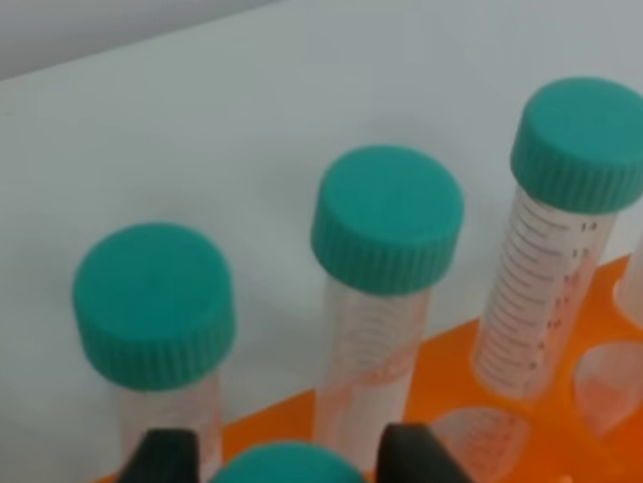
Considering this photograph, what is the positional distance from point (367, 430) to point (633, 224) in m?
0.16

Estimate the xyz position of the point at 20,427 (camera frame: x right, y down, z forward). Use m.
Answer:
(-0.073, 0.045, 0.240)

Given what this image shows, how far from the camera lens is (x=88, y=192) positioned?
0.994 feet

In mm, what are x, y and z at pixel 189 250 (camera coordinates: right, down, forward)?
(-18, 1, 136)

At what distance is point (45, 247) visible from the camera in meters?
0.28

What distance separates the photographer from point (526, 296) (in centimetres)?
18.1

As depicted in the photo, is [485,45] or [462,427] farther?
[485,45]

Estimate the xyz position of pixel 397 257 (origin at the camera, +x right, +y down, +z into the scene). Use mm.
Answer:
(11, 2, 142)

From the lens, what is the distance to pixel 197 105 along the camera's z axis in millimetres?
338

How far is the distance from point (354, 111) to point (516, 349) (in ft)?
0.53

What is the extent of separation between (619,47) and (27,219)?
22.1 cm

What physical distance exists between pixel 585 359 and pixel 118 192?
0.494 feet

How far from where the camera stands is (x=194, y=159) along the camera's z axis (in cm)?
31.7

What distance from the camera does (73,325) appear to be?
26.5 cm

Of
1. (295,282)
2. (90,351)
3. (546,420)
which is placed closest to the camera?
(90,351)

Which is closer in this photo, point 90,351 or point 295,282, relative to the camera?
point 90,351

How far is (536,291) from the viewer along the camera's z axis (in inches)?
7.06

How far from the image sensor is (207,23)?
375mm

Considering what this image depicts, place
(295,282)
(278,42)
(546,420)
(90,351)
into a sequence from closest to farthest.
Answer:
(90,351) < (546,420) < (295,282) < (278,42)

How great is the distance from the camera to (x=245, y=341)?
0.869 ft

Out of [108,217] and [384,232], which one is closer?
[384,232]

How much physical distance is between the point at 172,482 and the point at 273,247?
189 mm

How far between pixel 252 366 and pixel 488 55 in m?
0.17
